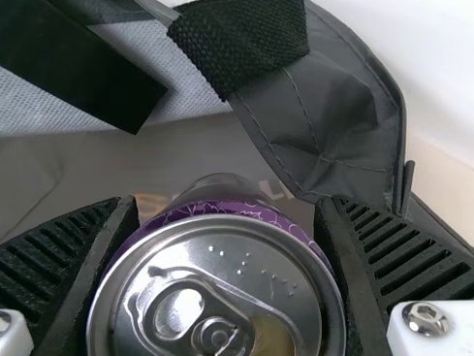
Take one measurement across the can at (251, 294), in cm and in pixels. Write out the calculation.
True size ~ 5.2 cm
Edges: (96, 294), (338, 294)
Size in the image = 338 - 96 = 242 px
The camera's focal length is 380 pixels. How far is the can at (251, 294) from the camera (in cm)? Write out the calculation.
Depth = focal length * true size / size in the image = 380 * 5.2 / 242 = 8.2 cm
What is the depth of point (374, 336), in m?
0.07
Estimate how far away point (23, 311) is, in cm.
7.3
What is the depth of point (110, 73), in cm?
13.1
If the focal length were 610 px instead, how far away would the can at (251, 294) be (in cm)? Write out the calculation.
Depth = focal length * true size / size in the image = 610 * 5.2 / 242 = 13.1 cm
